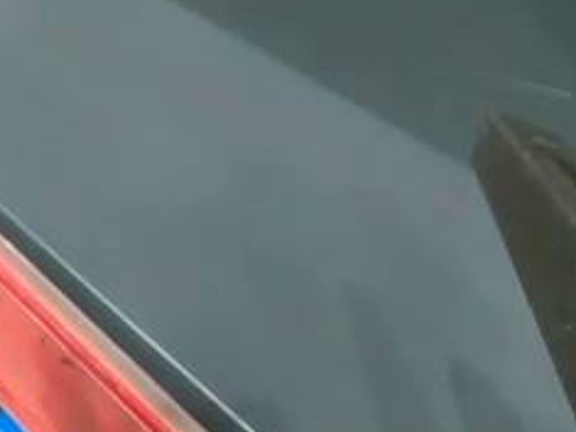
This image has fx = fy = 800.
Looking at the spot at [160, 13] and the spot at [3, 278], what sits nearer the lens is the spot at [3, 278].
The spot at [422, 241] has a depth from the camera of 10.8 inches.
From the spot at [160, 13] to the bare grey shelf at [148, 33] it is 0.6 inches.
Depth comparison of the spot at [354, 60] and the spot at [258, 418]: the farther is the spot at [354, 60].
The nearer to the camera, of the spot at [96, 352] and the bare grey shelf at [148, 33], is the spot at [96, 352].
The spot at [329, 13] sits 13.7 inches from the camera.
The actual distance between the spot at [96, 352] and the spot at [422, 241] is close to 4.3 inches.
